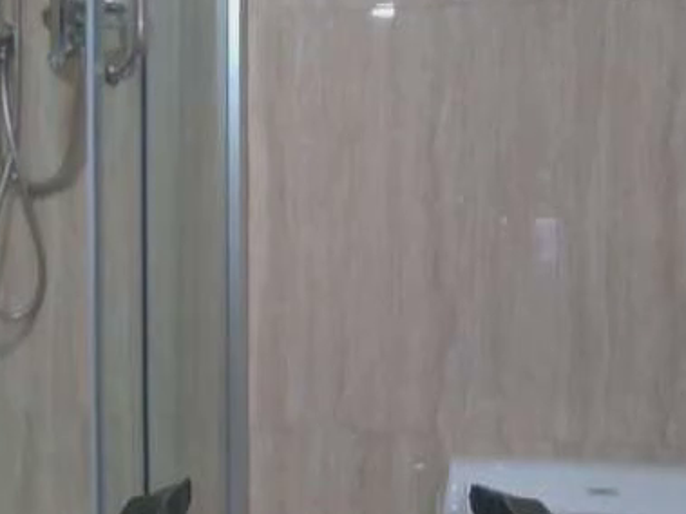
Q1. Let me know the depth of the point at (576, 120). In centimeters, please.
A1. Approximately 107.1 centimeters.

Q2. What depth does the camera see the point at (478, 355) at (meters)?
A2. Approximately 1.084 meters.

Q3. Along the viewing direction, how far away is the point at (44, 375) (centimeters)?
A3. Approximately 118.0 centimeters.

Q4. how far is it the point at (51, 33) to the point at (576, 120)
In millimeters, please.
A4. Approximately 990 millimeters.

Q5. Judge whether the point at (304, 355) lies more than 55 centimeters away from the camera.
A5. Yes.

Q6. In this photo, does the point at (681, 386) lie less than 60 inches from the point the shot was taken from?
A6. Yes.

